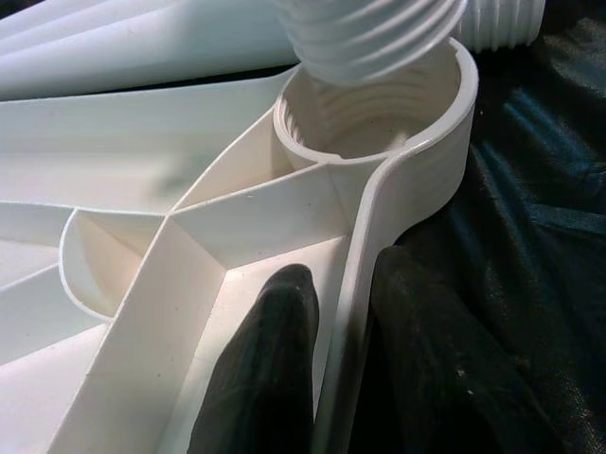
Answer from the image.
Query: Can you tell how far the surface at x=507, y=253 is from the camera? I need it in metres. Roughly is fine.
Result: 0.12 m
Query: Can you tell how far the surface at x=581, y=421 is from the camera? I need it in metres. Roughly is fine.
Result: 0.09 m
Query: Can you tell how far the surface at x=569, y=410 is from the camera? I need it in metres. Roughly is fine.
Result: 0.09 m
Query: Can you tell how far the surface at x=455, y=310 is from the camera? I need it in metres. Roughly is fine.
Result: 0.07 m
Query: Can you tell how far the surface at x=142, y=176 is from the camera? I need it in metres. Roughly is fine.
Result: 0.20 m
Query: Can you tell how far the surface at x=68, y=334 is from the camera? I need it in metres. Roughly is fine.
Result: 0.16 m
